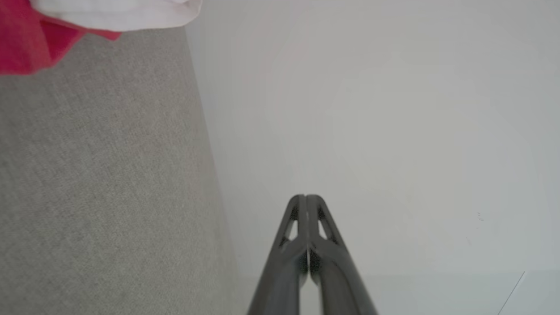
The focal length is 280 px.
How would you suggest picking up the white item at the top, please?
Gently pinch a fold or edge, then lift slowly.

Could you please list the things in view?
A white cloth, a red cloth, a grey textured surface, a pale wall and the gripper's dark fingers are in view.

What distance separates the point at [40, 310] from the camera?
15.9 centimeters

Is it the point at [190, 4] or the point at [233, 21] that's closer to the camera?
The point at [190, 4]

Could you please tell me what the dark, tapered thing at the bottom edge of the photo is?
The robot's gripper

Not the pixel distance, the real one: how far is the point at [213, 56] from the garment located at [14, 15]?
43.5 centimeters

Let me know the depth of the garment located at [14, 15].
10.9 centimeters

